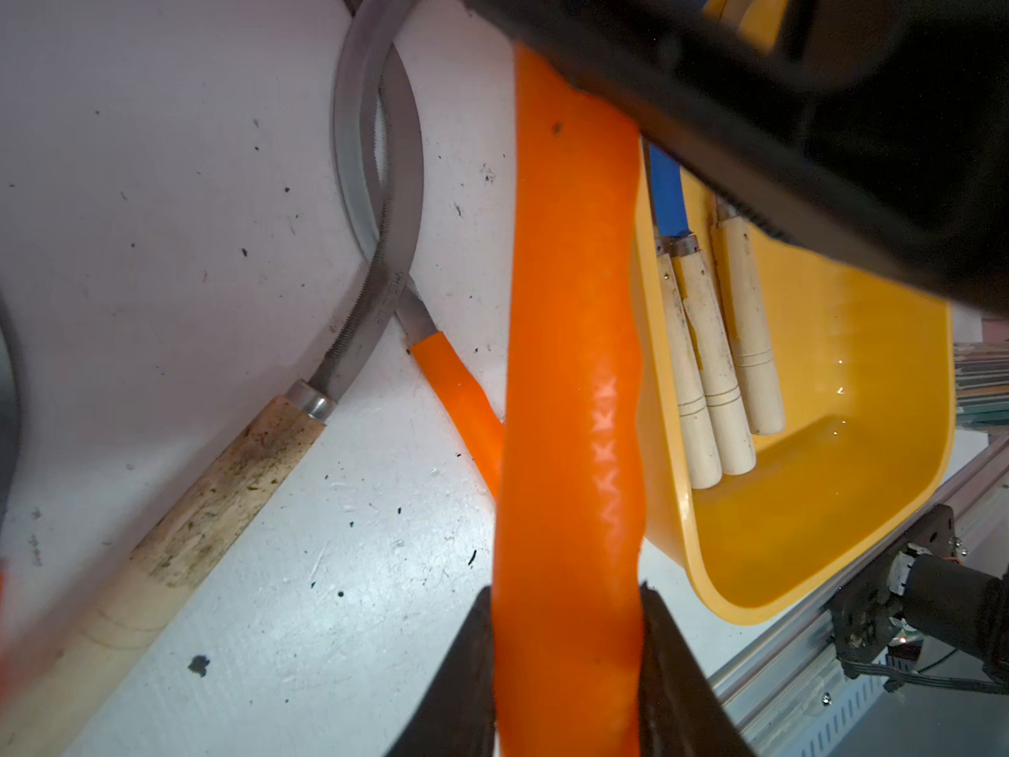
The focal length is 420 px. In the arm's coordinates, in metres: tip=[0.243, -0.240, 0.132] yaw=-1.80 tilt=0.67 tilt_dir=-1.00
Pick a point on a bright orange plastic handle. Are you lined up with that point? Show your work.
Bright orange plastic handle: pixel (595, 676)
Going straight down, the gripper lands at: (561, 612)
Error right in the image ≈ -0.004 m
Error up in the image ≈ 0.001 m
Image right, in the arm's axes = (cos(yaw), sin(yaw)) = (cos(-1.80), sin(-1.80)) = (-0.227, -0.974)
Image up, in the arm's axes = (-sin(yaw), cos(yaw)) = (0.974, -0.227)
Move = error right × image right + error up × image up = -0.004 × (-0.227, -0.974) + 0.001 × (0.974, -0.227) = (0.002, 0.004) m
Target = tip + move = (0.243, -0.240) + (0.002, 0.004) = (0.245, -0.236) m
Length of the move = √(0.002² + 0.004²) = 0.004 m
Lined up (within 0.02 m)? 0.004 < 0.02, so yes
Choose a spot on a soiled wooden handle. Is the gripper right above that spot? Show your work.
Soiled wooden handle: pixel (163, 587)
Going straight down, the gripper lands at: (561, 612)
Error right in the image ≈ -0.092 m
Error up in the image ≈ -0.014 m, after correcting for the viewing angle (in raw pixels, the point is above the landing spot)
Image right, in the arm's axes = (cos(yaw), sin(yaw)) = (cos(-1.80), sin(-1.80)) = (-0.227, -0.974)
Image up, in the arm's axes = (-sin(yaw), cos(yaw)) = (0.974, -0.227)
Move = error right × image right + error up × image up = -0.092 × (-0.227, -0.974) + (-0.014) × (0.974, -0.227) = (0.007, 0.093) m
Target = tip + move = (0.243, -0.240) + (0.007, 0.093) = (0.250, -0.147) m
Length of the move = √(0.007² + 0.093²) = 0.093 m
Lined up (within 0.02 m)? 0.093 ≥ 0.02, so no
